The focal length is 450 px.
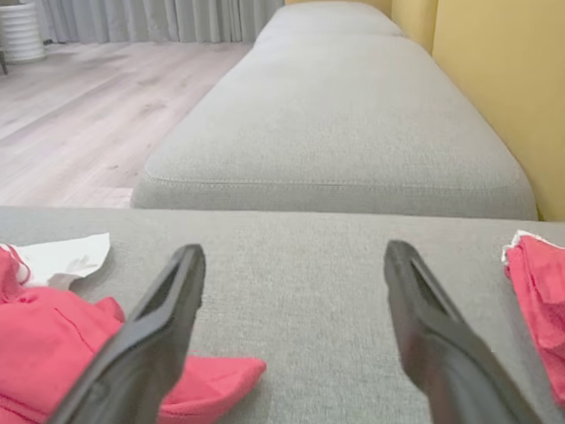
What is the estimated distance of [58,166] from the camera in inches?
59.72

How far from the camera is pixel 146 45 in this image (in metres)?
3.576

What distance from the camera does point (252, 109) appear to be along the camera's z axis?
75.2 centimetres

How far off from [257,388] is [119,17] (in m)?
4.041

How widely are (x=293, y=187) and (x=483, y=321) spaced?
337 millimetres

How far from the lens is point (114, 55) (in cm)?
325.7

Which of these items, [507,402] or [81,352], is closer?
[507,402]

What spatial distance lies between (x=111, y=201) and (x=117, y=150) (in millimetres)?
416

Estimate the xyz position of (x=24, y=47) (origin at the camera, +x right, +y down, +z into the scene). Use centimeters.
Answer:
(-175.2, -111.4, 304.8)

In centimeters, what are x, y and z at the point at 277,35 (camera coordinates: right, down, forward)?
(-1.9, -59.8, 153.4)

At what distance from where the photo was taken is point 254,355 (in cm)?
26.3

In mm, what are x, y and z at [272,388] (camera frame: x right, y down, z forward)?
(-6, 97, 243)

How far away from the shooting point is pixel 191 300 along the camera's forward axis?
9.6cm

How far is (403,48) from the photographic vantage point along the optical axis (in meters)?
1.239

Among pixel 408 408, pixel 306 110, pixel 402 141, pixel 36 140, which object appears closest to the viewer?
pixel 408 408

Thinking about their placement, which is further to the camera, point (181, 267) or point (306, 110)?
point (306, 110)

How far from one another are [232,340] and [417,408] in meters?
0.112

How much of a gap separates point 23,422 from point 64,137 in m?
1.777

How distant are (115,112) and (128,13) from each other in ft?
6.711

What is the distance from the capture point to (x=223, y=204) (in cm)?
59.4

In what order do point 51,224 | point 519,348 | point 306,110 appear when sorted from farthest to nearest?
1. point 306,110
2. point 51,224
3. point 519,348

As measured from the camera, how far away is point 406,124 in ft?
2.244
